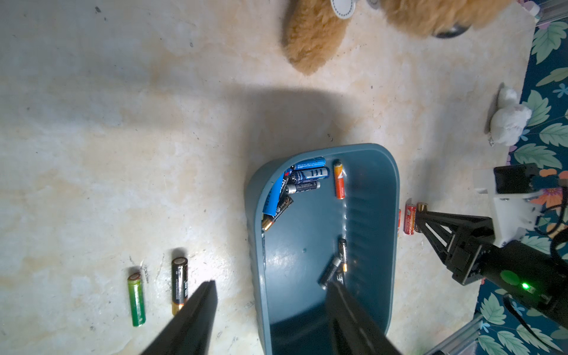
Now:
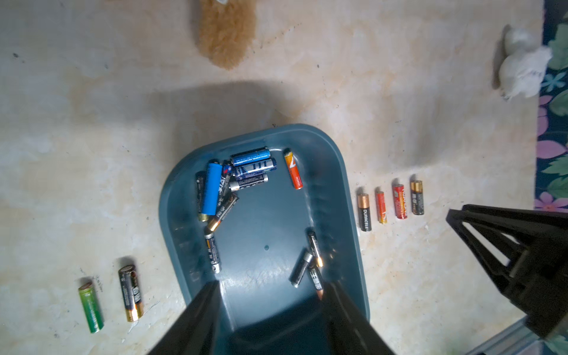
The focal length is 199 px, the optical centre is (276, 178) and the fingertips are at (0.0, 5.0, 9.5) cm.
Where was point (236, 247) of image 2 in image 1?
[280, 247]
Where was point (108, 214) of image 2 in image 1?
[167, 202]
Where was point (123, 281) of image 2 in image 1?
[177, 274]
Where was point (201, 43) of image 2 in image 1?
[291, 45]
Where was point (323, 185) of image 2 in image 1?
[367, 199]
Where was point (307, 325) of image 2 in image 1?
[326, 325]
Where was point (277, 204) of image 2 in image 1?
[320, 210]
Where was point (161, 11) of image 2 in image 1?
[252, 0]
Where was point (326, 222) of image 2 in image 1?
[358, 231]
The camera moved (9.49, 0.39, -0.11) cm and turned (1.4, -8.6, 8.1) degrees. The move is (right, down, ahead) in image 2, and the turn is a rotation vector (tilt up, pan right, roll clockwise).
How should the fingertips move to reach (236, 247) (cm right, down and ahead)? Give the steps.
Match in image 1: (280, 247)
Lens distortion: small
With the camera's turn undone = (280, 247) rotated by (-1.4, 8.6, -8.1) degrees = (321, 250)
Disparity in x = 321 - 236 = 85 px
Pixels from centre = 321 - 276 = 45 px
Depth = (focal length * move right - pixels from centre * move ahead) / disparity = (199 * 9.49 - 45 * (-0.11)) / 85 = (1888.51 - (-4.95)) / 85 = 1893.46 / 85 = 22.3 cm
Right of the camera: about -4.5 cm
Down from the camera: about 7.2 cm
From the fingertips = (right, down, depth) - fingertips = (-4.5, 7.2, 22.3) - (0.0, 5.0, 9.5) = (-4.5, 2.2, 12.8) cm
Would the fingertips close on that exact spot? no
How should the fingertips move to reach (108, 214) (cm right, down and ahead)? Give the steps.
Match in image 1: (167, 202)
Lens distortion: small
With the camera's turn undone = (167, 202) rotated by (-1.4, 8.6, -8.1) degrees = (207, 217)
Disparity in x = 207 - 108 = 99 px
Pixels from centre = 207 - 276 = -69 px
Depth = (focal length * move right - pixels from centre * move ahead) / disparity = (199 * 9.49 - (-69) * (-0.11)) / 99 = (1888.51 - 7.59) / 99 = 1880.92 / 99 = 19.0 cm
Right of the camera = (x - centre x) * depth / focal length = (108 - 276) * 19.0 / 199 = -16.0 cm
Down from the camera = (y - centre y) * depth / focal length = (214 - 178) * 19.0 / 199 = 3.4 cm
From the fingertips = (right, down, depth) - fingertips = (-16.0, 3.4, 19.0) - (0.0, 5.0, 9.5) = (-16.0, -1.6, 9.5) cm
Would the fingertips close on that exact spot? no
